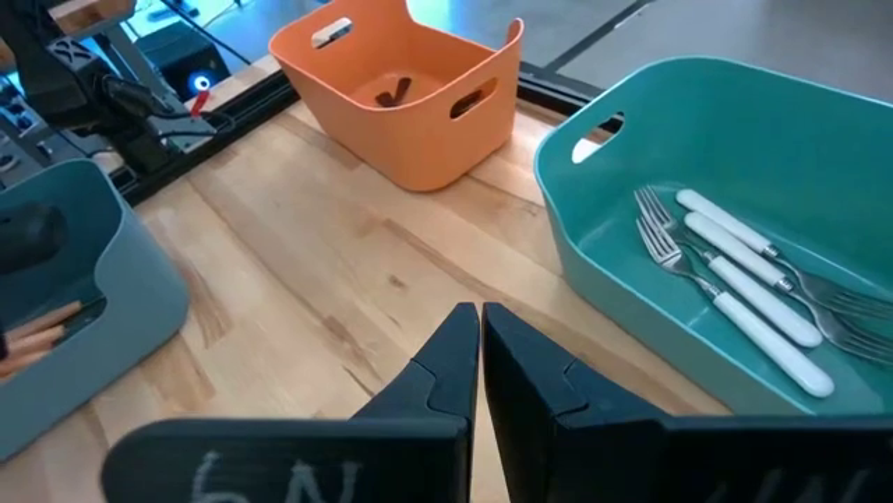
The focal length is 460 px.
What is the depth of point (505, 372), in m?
0.082
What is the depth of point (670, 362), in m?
0.313
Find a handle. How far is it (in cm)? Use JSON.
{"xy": [816, 383], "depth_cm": 28.3}
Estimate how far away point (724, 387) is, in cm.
27.3
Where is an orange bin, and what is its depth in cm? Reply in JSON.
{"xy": [423, 139], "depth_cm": 41.2}
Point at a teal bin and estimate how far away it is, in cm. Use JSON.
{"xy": [740, 133], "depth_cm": 35.0}
